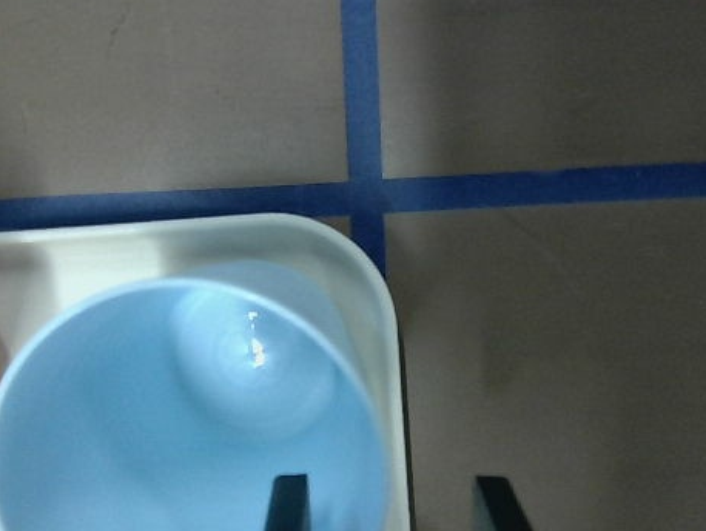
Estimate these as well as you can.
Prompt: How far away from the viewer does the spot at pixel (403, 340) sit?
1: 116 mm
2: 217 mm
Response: 2

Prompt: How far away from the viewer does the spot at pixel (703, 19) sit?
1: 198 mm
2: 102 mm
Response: 1

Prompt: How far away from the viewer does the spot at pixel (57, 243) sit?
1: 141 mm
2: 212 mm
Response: 2

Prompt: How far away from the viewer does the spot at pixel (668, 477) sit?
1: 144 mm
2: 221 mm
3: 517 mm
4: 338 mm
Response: 2

